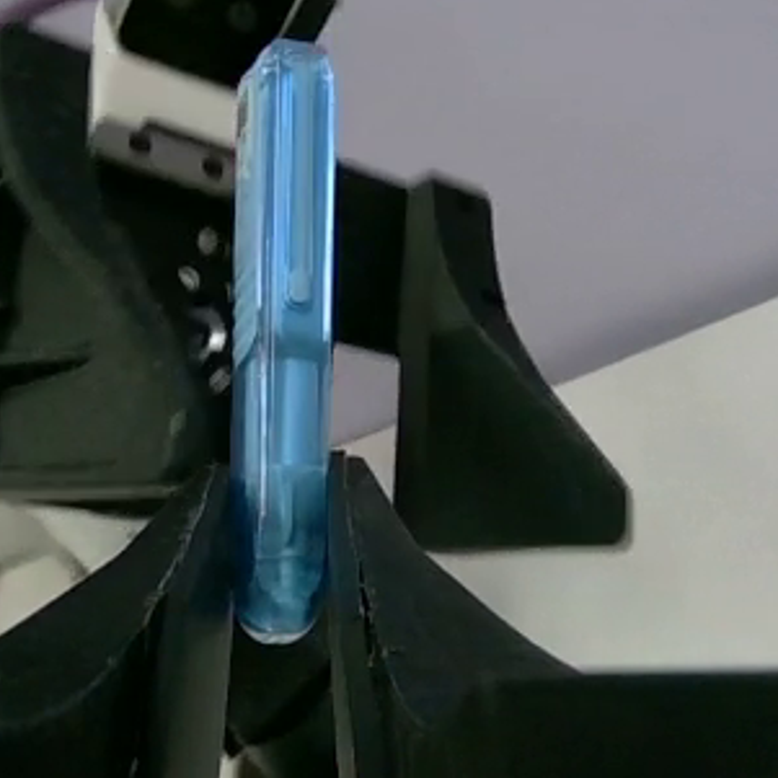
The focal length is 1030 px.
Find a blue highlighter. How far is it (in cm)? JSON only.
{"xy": [288, 96], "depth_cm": 14.7}
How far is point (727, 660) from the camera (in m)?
0.47
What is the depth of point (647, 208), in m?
0.67
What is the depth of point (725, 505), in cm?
54.3
